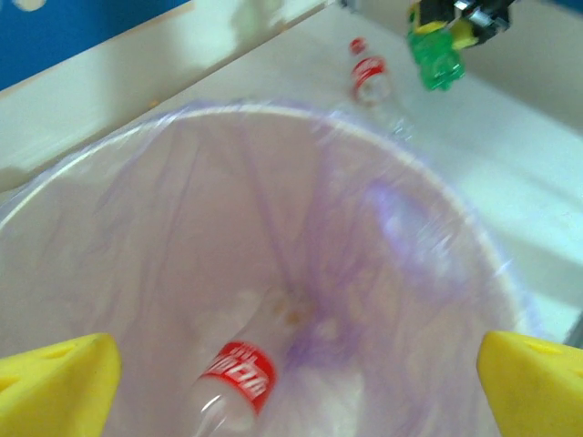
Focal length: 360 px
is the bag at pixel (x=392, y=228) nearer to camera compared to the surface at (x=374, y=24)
yes

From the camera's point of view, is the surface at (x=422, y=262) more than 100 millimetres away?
yes

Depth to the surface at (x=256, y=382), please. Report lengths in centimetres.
The surface at (x=256, y=382) sits about 30.7 centimetres away.

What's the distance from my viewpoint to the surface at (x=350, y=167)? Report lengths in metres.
It's roughly 0.226 metres from the lens.

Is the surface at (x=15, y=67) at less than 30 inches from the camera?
yes

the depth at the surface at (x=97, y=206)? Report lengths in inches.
Roughly 8.6 inches.

